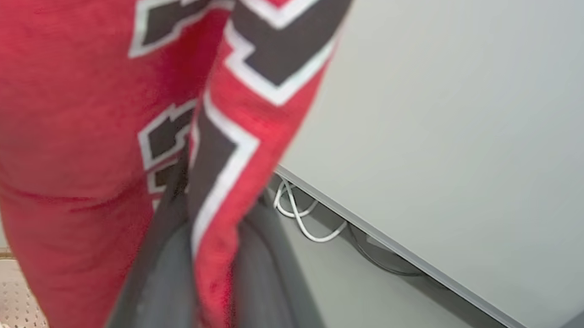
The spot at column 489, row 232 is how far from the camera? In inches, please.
Its depth is about 25.8 in.
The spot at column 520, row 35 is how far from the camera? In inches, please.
Its depth is about 20.3 in.
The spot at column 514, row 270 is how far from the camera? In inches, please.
Its depth is about 26.3 in.
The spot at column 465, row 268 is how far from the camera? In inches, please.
Its depth is about 27.7 in.
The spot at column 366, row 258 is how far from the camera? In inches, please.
Its depth is about 31.5 in.
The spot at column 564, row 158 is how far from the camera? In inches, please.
Its depth is about 22.1 in.
